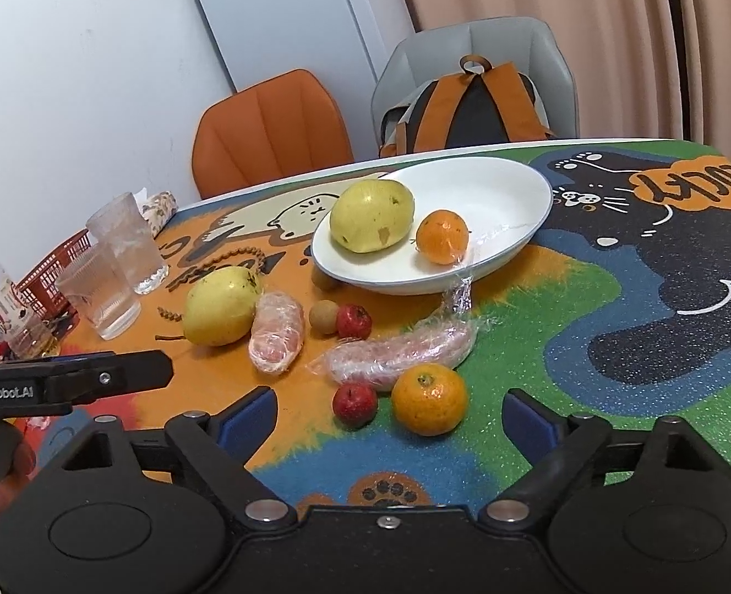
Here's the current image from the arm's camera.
Need depth of pixel (555, 408) from the camera. 19.8 cm.
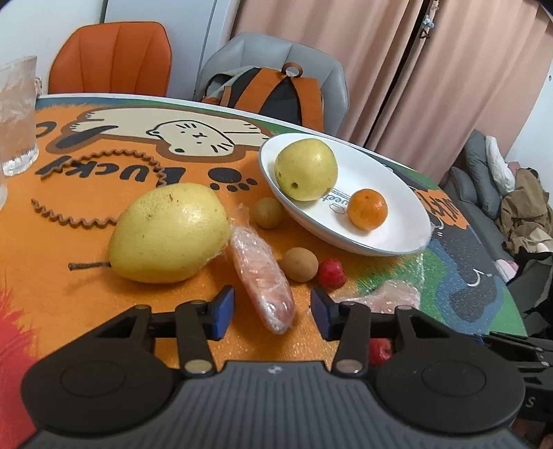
Need depth of pixel (171, 277) from the camera. 14.3 cm.
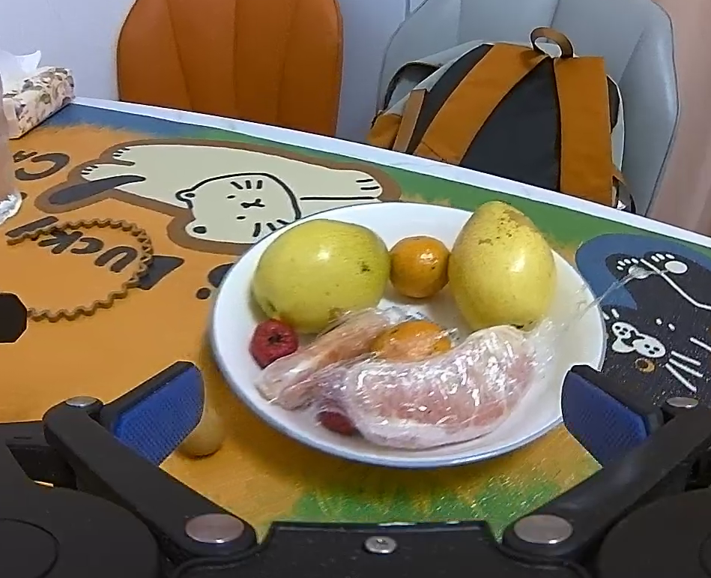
Need depth of pixel (10, 399) from the camera. 27.8 cm.
